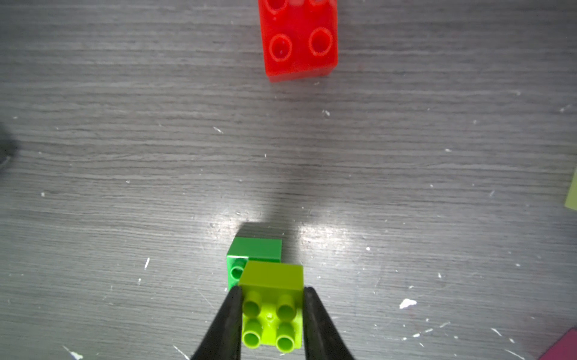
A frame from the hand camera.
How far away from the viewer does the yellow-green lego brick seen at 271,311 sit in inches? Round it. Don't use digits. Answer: Four inches.
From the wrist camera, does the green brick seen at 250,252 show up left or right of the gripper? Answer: Left.
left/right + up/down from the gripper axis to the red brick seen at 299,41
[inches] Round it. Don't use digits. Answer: Zero inches to the right, four inches up.
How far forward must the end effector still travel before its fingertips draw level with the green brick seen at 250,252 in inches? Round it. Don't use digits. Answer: One inch.
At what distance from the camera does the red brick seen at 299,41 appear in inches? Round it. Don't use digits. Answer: Three inches.
